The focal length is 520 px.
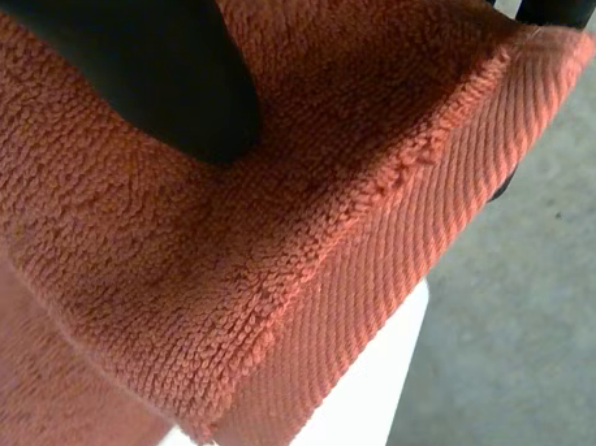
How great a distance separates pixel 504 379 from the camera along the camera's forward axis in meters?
0.805

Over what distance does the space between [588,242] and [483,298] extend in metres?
0.169

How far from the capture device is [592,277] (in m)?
0.693

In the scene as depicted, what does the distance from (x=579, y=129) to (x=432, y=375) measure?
454 mm

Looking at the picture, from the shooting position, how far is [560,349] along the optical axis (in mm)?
751

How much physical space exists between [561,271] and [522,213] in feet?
0.326

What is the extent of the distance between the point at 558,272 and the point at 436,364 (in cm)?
25.2

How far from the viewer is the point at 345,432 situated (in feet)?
1.517

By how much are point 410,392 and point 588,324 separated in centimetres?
31.0

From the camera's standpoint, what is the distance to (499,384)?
2.662 ft

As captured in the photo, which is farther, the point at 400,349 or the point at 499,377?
the point at 499,377

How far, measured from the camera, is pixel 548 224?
688 mm

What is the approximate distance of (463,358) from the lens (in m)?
0.819

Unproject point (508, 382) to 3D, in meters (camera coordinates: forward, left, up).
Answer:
(0.805, -0.329, -0.250)

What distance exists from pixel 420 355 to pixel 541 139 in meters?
0.398

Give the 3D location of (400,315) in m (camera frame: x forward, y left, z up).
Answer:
(0.650, -0.129, -0.115)

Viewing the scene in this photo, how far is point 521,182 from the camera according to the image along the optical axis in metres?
0.682

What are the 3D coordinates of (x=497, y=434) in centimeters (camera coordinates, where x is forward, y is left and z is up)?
(84.9, -32.8, -34.7)

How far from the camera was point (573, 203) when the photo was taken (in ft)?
2.182
